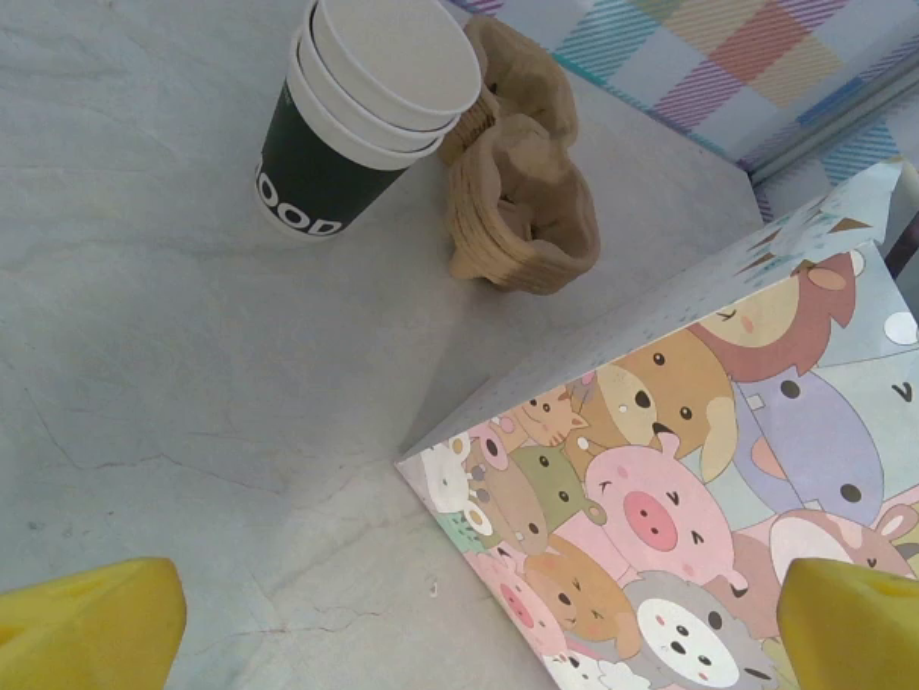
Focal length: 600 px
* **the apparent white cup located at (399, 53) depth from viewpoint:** 28 cm.
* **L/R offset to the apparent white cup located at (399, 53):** Left: 4 cm.
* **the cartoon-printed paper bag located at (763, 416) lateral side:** Right.
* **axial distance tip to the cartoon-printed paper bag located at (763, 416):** 9 cm.
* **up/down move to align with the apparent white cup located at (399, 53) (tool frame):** Up: 8 cm.
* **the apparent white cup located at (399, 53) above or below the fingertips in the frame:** Above.
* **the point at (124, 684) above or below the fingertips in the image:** Below.
